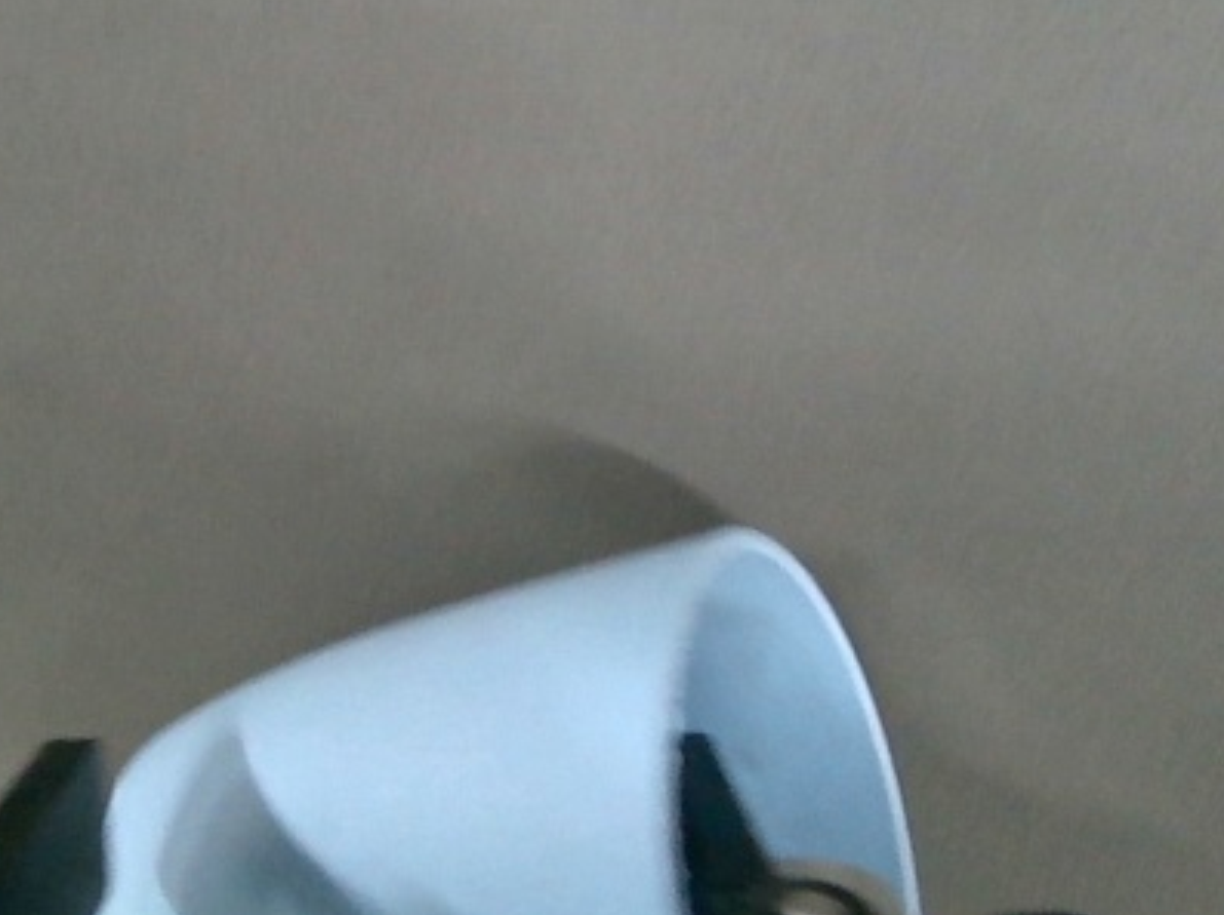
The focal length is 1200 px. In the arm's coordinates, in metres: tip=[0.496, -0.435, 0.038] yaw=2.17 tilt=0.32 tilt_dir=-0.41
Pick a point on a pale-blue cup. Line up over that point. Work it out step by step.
Pale-blue cup: pixel (479, 836)
Going straight down, the gripper lands at: (381, 834)
Offset right in the image ~ 0.021 m
Offset up in the image ~ 0.020 m
Image right, in the arm's axes = (cos(yaw), sin(yaw)) = (cos(2.17), sin(2.17)) = (-0.564, 0.826)
Image up, in the arm's axes = (-sin(yaw), cos(yaw)) = (-0.826, -0.564)
Move = offset right * image right + offset up * image up = 0.021 * (-0.564, 0.826) + 0.020 * (-0.826, -0.564) = (-0.028, 0.006) m
Goal = tip + move = (0.496, -0.435) + (-0.028, 0.006) = (0.468, -0.429) m
Length of the move = sqrt((-0.028)**2 + 0.006**2) = 0.029 m
Lined up already (within 0.02 m)? 0.029 >= 0.02, so no
